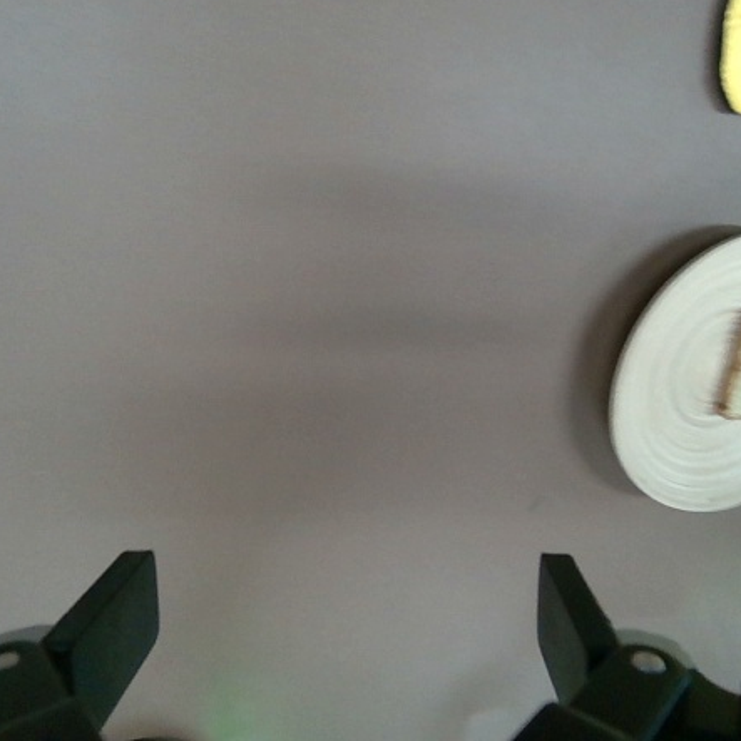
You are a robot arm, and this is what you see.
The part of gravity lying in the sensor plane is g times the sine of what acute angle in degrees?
approx. 27°
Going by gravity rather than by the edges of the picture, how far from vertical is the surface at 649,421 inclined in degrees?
approx. 76°
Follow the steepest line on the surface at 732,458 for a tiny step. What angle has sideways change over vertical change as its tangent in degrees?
approx. 71°
